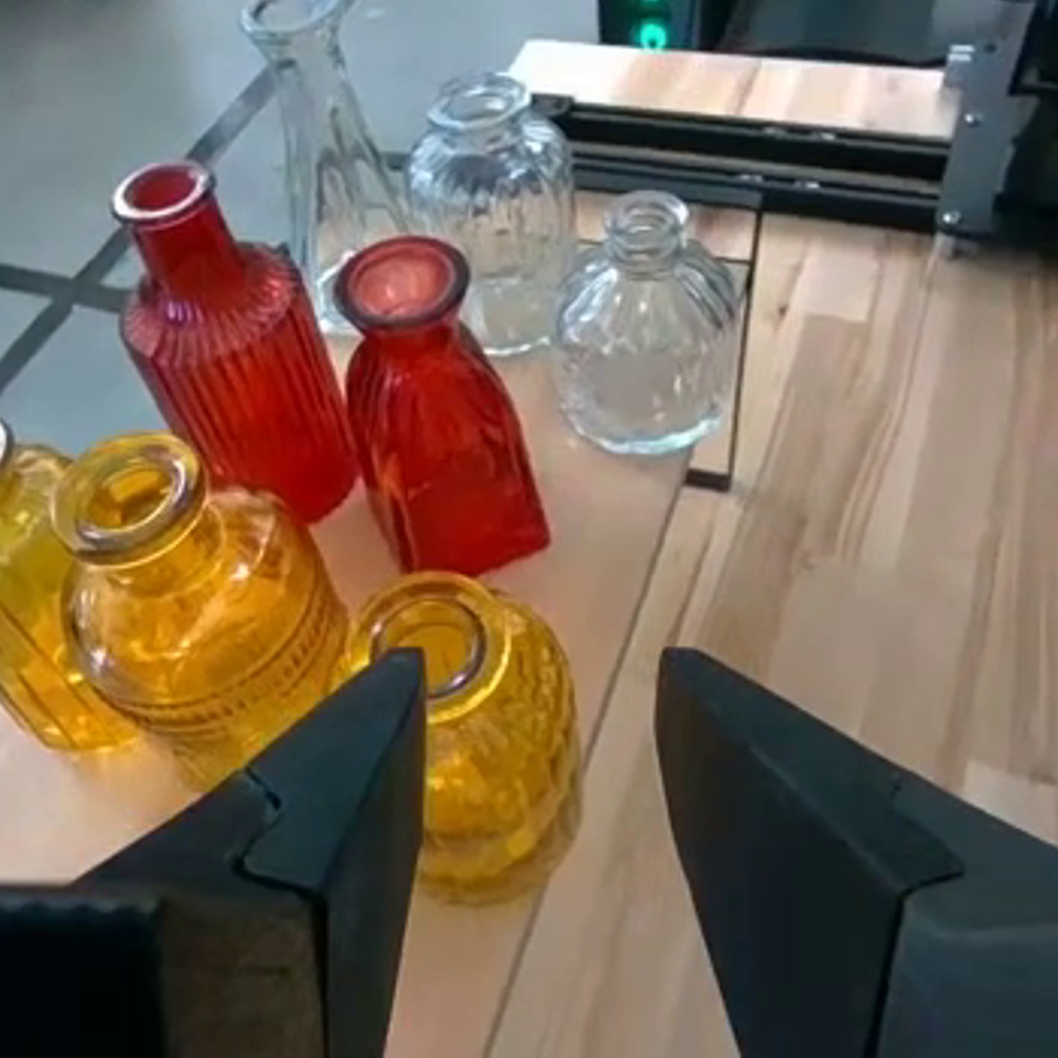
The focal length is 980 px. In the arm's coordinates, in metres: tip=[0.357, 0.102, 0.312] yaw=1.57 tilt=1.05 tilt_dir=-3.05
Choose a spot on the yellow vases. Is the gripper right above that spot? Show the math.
Yellow vases: pixel (146, 587)
Going straight down, the gripper lands: below the picture
Offset right in the picture ~ -0.090 m
Offset up in the picture ~ 0.069 m
Picture right, in the arm's axes = (cos(yaw), sin(yaw)) = (cos(1.57), sin(1.57)) = (0.001, 1.000)
Picture up, in the arm's axes = (-sin(yaw), cos(yaw)) = (-1.000, 0.001)
Move = offset right * picture right + offset up * picture up = -0.090 * (0.001, 1.000) + 0.069 * (-1.000, 0.001) = (-0.069, -0.090) m
Goal = tip + move = (0.357, 0.102) + (-0.069, -0.090) = (0.288, 0.012) m
Length of the move = sqrt((-0.069)**2 + (-0.090)**2) = 0.113 m
Lined up (within 0.02 m)? 0.113 >= 0.02, so no
